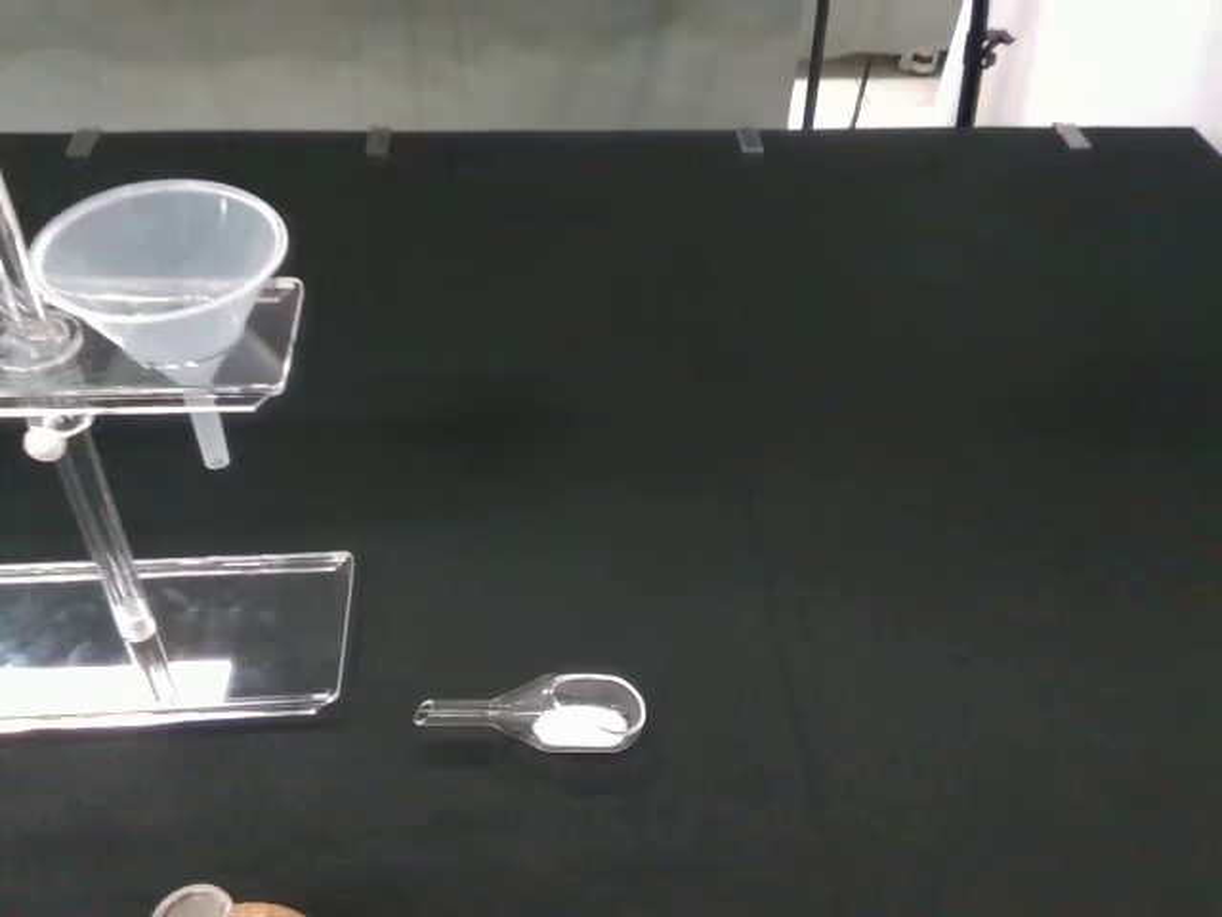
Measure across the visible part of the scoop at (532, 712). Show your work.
Real size ≈ 10.7 cm
Edges: (417, 712), (646, 712)
Apparent size = 646 - 417 = 229 px
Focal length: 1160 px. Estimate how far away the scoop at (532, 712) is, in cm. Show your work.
Distance = focal length · real size / apparent size = 1160 · 10.7 / 229 = 54.2 cm
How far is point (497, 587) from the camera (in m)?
0.61
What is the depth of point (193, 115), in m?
1.29
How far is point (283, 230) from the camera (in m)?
0.44
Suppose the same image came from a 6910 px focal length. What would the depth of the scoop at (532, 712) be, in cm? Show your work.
Distance = focal length · real size / apparent size = 6910 · 10.7 / 229 = 322.9 cm
